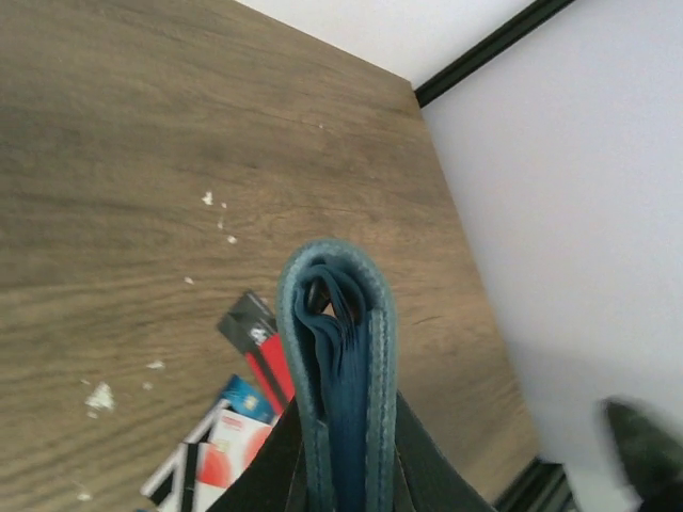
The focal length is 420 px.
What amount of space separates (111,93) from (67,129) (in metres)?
0.06

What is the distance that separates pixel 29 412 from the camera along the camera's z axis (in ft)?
0.83

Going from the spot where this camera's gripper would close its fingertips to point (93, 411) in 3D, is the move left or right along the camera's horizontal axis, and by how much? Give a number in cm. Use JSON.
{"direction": "left", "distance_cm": 16.9}

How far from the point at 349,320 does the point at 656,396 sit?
73.3 cm

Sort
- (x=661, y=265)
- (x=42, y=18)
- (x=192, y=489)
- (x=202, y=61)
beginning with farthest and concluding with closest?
(x=661, y=265) → (x=202, y=61) → (x=42, y=18) → (x=192, y=489)

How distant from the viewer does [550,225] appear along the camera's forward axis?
2.316 ft

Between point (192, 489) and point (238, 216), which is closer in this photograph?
point (192, 489)

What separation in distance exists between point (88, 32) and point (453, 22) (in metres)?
0.55

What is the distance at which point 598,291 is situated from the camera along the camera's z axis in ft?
2.16

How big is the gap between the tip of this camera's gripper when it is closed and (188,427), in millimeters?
266

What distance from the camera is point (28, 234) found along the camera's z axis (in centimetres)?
28.4

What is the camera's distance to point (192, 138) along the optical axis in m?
0.41

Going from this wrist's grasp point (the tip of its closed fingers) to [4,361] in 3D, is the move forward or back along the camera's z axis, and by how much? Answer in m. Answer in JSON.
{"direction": "forward", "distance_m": 0.158}

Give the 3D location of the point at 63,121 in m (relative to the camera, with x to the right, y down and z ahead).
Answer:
(-0.224, -0.110, 0.328)

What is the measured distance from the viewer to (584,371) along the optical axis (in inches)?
26.57

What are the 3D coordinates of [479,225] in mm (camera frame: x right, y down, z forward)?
(253, -65, 790)

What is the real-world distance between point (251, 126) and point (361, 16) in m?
0.29

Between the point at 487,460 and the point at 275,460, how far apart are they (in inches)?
23.52

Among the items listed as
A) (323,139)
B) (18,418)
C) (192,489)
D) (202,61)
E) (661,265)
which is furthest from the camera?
(661,265)

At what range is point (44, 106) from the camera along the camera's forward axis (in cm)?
32.1

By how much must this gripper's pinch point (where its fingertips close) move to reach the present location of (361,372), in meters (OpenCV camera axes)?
(0.002, -0.016, -0.026)

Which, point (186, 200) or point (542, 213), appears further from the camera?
point (542, 213)

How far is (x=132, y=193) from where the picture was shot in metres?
0.35

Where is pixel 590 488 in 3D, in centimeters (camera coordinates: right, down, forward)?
(39.8, 37.2, 67.2)

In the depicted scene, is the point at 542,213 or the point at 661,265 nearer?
the point at 661,265

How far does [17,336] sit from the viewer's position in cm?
26.1

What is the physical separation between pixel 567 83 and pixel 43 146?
28.71 inches
